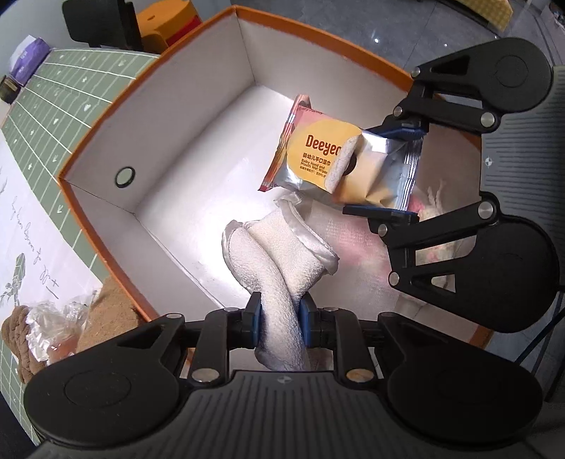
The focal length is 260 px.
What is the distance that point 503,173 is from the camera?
69 mm

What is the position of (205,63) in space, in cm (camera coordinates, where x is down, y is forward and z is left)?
(-15.6, 19.5, 7.1)

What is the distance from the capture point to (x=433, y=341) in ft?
0.23

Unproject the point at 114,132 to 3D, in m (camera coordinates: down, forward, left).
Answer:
(-0.083, 0.167, 0.136)

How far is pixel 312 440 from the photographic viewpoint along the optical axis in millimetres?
40

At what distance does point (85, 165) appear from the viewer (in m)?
0.16

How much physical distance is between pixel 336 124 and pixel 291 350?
124mm

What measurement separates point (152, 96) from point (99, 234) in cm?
12.1

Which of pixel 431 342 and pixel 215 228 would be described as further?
pixel 215 228

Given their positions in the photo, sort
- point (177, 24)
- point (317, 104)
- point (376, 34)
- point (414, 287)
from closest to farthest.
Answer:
point (414, 287) → point (317, 104) → point (177, 24) → point (376, 34)

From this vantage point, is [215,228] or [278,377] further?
[215,228]

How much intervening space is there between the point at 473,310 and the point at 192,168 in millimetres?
249

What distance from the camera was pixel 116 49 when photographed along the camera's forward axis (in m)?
0.32

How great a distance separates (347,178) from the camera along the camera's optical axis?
0.15 meters

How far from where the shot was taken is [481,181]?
0.08 m

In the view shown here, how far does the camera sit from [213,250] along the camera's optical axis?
8.86 inches

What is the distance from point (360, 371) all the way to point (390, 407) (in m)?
0.01

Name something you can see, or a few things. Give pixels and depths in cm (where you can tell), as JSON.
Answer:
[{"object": "white mesh bag", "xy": [360, 247]}, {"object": "white rolled towel", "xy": [275, 247], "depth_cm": 14.0}, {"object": "orange-rimmed box", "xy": [155, 74], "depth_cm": 16.3}]
